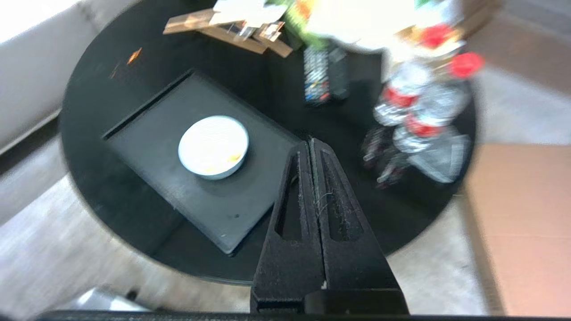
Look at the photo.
- Give the depth of the table at (x=276, y=111) relative to the camera. Use millimetres.
- Roughly 633 millimeters.
- Let me know the depth of the tray at (x=151, y=133). Use millimetres.
- It's about 589 millimeters away.
- I'm trying to figure out if the spot at (x=203, y=179) or the spot at (x=62, y=31) is closer to the camera. Which?
- The spot at (x=203, y=179) is closer.
- What depth does the camera see the spot at (x=60, y=288) at (millimetres)?
- Roughly 873 millimeters from the viewpoint.
- what depth is the spot at (x=329, y=106) at
Use millimetres.
- It's roughly 641 millimeters from the lens.
